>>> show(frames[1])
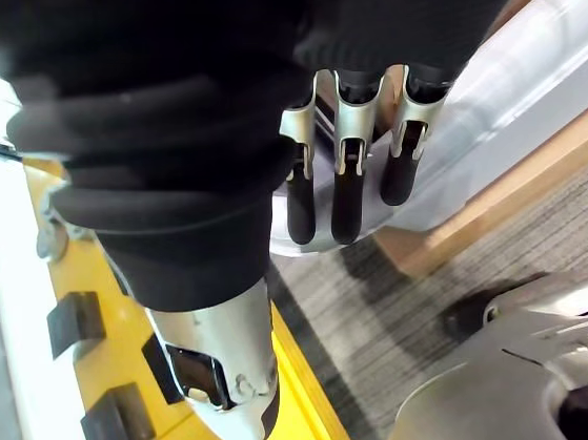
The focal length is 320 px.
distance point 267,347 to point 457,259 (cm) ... 57.7
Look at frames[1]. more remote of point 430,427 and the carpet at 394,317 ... carpet at 394,317
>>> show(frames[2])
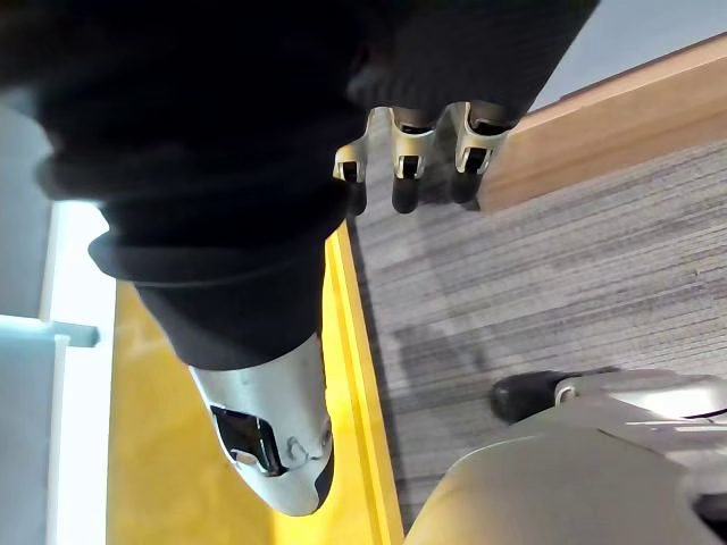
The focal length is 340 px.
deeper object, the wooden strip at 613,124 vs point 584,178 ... point 584,178
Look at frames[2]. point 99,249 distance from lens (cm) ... 4.8
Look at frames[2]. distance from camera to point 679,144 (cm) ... 53.0
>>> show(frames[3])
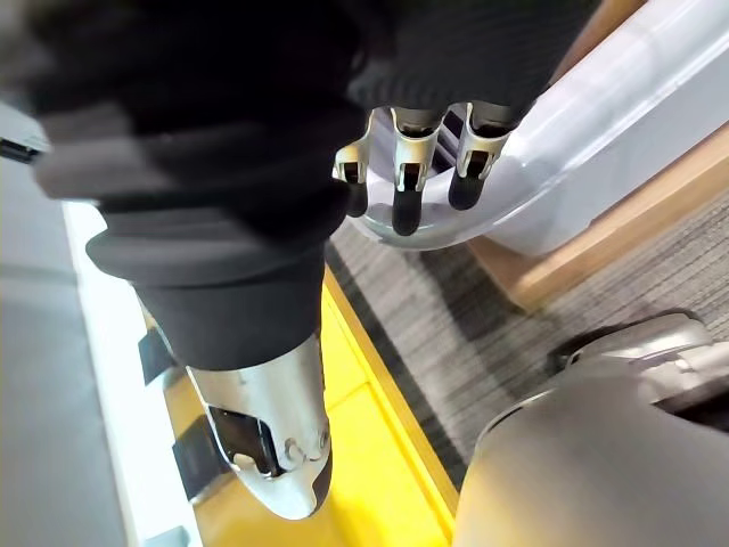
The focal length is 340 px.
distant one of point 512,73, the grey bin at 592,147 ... grey bin at 592,147
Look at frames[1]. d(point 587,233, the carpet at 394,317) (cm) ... 33.3
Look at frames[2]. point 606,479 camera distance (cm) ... 8.9
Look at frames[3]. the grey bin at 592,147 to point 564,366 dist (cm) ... 49.5
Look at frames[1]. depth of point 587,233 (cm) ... 48.8
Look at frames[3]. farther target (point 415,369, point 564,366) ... point 415,369
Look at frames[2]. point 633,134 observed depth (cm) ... 50.4
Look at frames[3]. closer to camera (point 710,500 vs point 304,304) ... point 304,304
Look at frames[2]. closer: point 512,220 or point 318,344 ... point 318,344
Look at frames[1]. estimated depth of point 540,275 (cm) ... 50.6
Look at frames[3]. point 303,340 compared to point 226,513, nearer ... point 303,340
